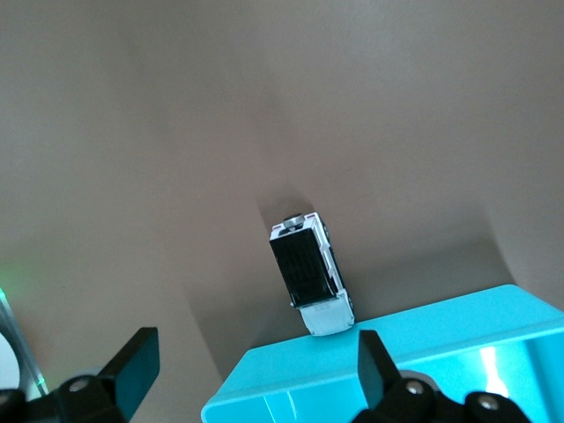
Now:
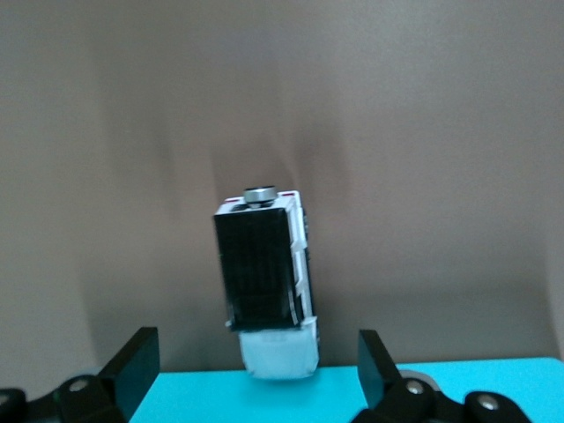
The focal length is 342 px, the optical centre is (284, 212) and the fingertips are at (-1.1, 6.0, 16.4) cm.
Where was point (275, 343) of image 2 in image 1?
[323, 310]
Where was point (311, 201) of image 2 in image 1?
[327, 215]
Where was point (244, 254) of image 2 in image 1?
[292, 259]
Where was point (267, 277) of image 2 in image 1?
[309, 270]
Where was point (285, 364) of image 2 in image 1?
[332, 323]
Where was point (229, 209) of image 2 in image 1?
[277, 234]
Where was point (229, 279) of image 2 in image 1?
[287, 276]
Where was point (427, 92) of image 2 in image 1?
[385, 131]
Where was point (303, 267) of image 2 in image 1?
[330, 259]
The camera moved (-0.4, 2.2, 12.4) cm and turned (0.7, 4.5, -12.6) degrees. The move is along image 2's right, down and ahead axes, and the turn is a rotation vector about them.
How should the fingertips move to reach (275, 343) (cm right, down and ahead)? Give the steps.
Match in image 1: (323, 310)
Lens distortion: small
Corrected for the turn = (323, 310) rotated by (-0.7, -4.5, 12.6) degrees = (274, 317)
Shift in y = 317 - 343 = -26 px
Pixels from centre = 317 - 212 = 105 px
Depth = (focal length × move down - pixels from centre × move ahead) / shift = (342 × 2.2 - 105 × 12.4) / (-26) = (752.4 - 1302) / (-26) = -549.6 / (-26) = 21.1 cm
Right of the camera = (x - centre x) × depth / focal length = (275 - 284) × 21.1 / 342 = -0.6 cm
Down from the camera = (y - centre y) × depth / focal length = (343 - 212) × 21.1 / 342 = 8.1 cm
Offset = (right, down, depth) - fingertips = (-0.6, 8.1, 21.1) - (-1.1, 6.0, 16.4) = (0.5, 2.1, 4.7) cm
Would the fingertips close on that exact spot? no
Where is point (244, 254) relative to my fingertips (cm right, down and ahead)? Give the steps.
Match in image 1: (292, 259)
Lens distortion: small, but there's too little parallax to triangulate reliably
Depth ≈ 19.8 cm
Right of the camera = (x - centre x) × depth / focal length = (244 - 284) × 19.8 / 342 = -2.3 cm
Down from the camera = (y - centre y) × depth / focal length = (254 - 212) × 19.8 / 342 = 2.4 cm
Offset = (right, down, depth) - fingertips = (-2.3, 2.4, 19.8) - (-1.1, 6.0, 16.4) = (-1.2, -3.6, 3.4) cm
Would the fingertips close on that exact spot? no
